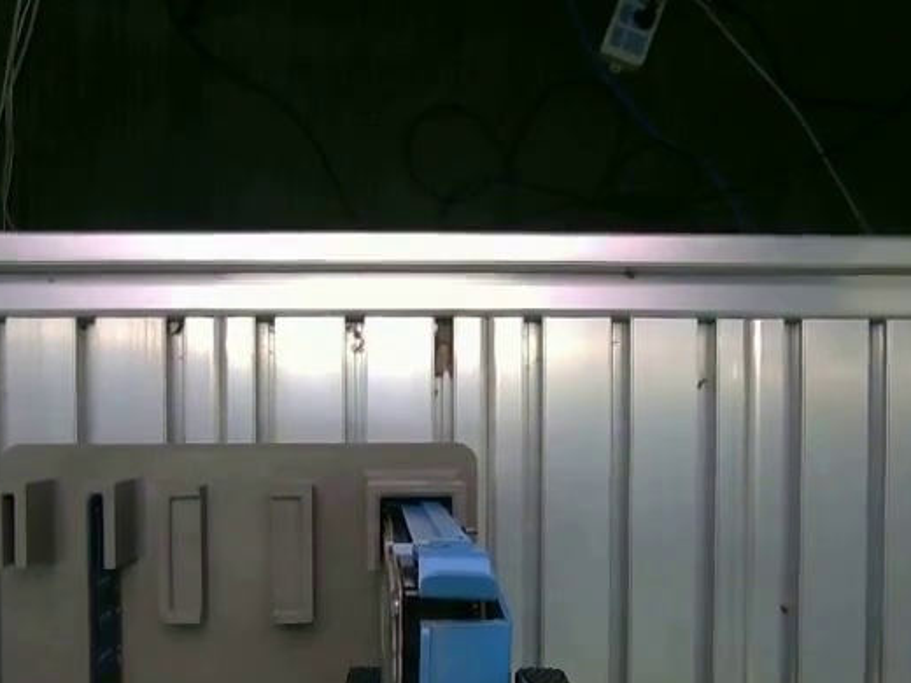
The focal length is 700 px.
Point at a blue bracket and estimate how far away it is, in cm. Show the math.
Pixel: (466, 652)
Opposite edges: (421, 623), (508, 616)
Span in the image = sqrt((508 - 421)**2 + (623 - 616)**2) = 87 px
Physical span ~ 2.0 cm
Depth = focal length * physical span / span in the image = 700 * 2.0 / 87 = 16.1 cm
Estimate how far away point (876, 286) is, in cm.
31.5
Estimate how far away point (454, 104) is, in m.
1.141
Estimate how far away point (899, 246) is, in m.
0.312
